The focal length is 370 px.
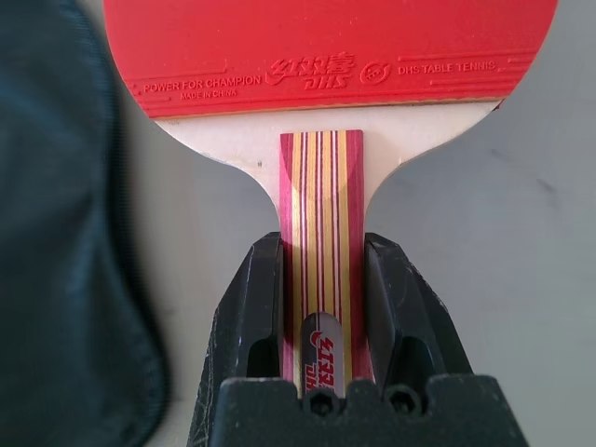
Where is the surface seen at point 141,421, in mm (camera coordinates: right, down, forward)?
(-63, 82, 150)

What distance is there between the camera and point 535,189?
0.477ft

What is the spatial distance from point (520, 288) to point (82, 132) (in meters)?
0.21

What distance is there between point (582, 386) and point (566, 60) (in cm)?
12.9

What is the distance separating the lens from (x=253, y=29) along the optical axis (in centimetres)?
10.0

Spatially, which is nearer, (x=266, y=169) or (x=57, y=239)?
(x=266, y=169)

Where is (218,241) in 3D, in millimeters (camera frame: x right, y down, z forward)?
(-33, 8, 164)

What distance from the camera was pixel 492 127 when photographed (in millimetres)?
153

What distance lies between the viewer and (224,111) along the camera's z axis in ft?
0.35

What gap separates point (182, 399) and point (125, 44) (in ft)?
0.43

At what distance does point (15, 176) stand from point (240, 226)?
0.405 feet

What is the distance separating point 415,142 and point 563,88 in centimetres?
9.5

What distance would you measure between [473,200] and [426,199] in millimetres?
18

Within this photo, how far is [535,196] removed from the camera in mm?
145

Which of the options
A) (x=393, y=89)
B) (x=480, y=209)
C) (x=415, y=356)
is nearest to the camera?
(x=415, y=356)

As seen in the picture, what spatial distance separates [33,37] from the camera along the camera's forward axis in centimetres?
19.9

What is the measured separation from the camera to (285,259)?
107 millimetres

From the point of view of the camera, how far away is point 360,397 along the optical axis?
61mm

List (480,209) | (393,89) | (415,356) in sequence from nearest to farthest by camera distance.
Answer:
1. (415,356)
2. (393,89)
3. (480,209)

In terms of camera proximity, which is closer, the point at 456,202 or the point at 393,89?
the point at 393,89

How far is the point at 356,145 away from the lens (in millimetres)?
105

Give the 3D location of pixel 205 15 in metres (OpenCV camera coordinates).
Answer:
(-0.024, -0.057, 0.099)
